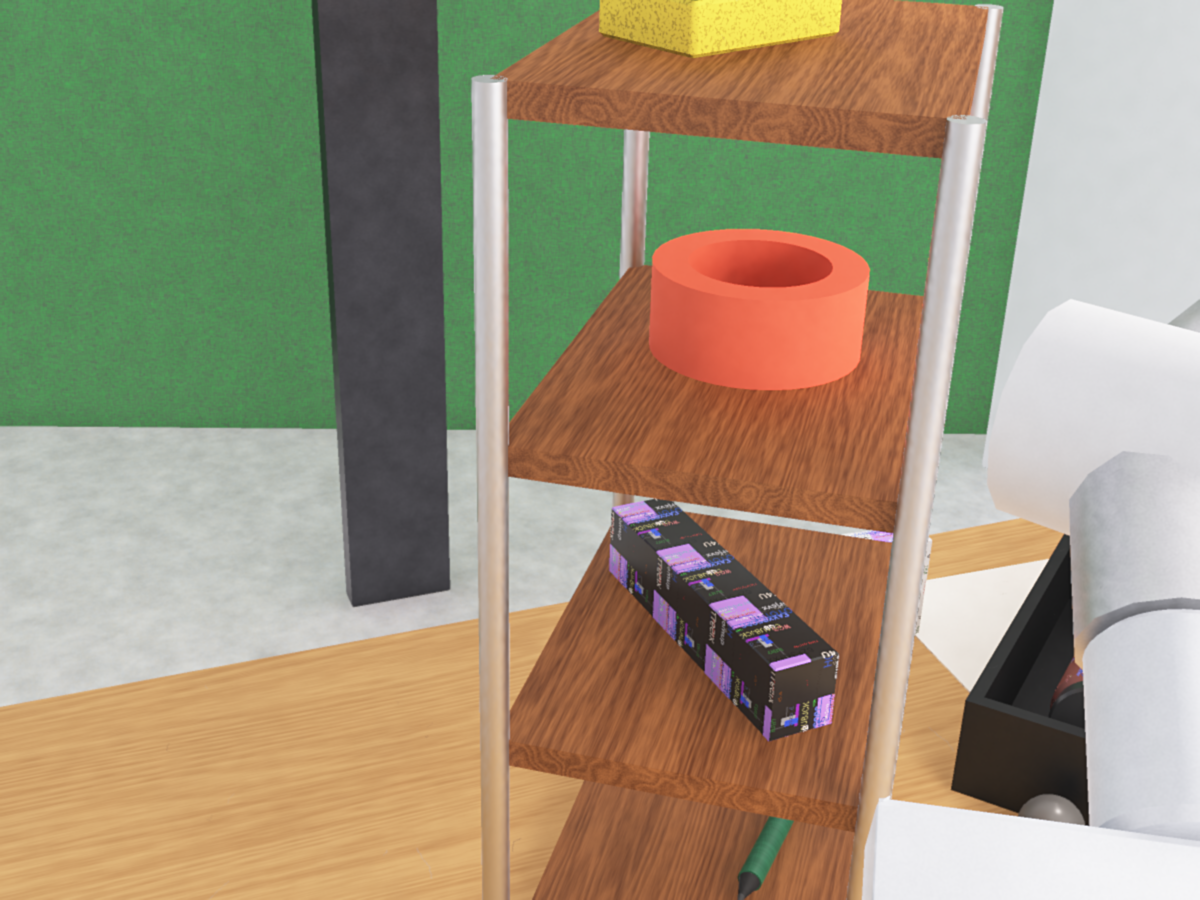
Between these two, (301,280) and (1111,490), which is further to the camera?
(301,280)

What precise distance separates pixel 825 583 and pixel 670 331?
0.226 metres

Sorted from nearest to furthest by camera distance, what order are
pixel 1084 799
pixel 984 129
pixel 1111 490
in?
pixel 1111 490
pixel 984 129
pixel 1084 799

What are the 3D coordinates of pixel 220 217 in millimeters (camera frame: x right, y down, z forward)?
(-848, -519, 3317)

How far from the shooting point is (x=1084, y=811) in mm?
972

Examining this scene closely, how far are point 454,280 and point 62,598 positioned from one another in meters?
1.115

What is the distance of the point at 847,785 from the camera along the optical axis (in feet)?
2.413

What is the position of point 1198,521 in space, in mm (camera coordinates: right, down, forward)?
(156, 19, 387)

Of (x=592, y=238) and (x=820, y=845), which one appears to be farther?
(x=592, y=238)

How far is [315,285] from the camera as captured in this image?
3.395 meters

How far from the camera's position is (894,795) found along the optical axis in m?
1.014

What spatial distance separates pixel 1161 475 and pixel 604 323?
46.2cm

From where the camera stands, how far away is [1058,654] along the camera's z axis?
116.6cm

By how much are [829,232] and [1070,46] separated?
66.3 centimetres

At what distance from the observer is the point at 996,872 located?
1.129ft

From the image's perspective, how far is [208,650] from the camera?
270.9cm

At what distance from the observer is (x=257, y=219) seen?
3.322 metres

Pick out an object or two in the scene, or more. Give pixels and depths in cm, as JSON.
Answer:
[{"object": "box", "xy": [724, 618], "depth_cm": 78.6}]
